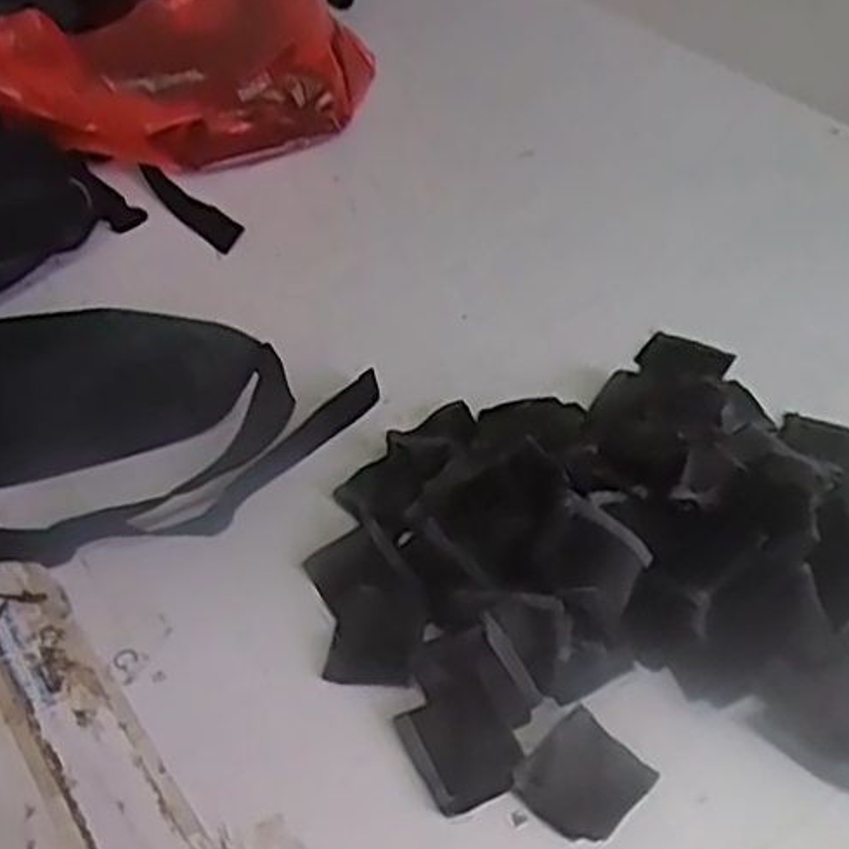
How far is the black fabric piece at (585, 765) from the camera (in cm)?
46.5
